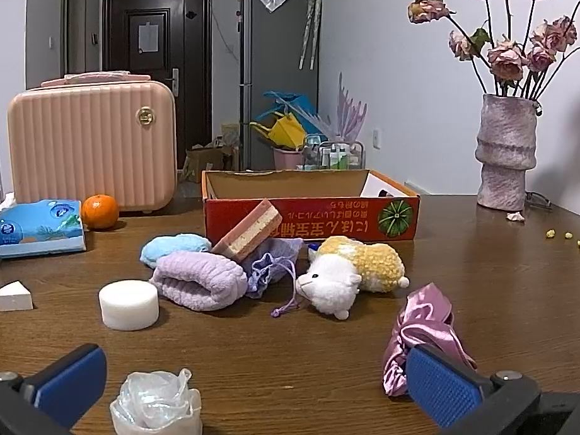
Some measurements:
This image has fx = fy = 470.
If you push the rolled lilac towel at (x=200, y=280) toward the centre of the photo, on which side of it are you, right or left?

Left

Tracing a straight line with your finger from the lilac drawstring pouch toward the white round sponge, do you move right or left?

Left

Seen from the camera, does reaching the lilac drawstring pouch from its left put the hand between the white round sponge and the lilac drawstring pouch?

Yes

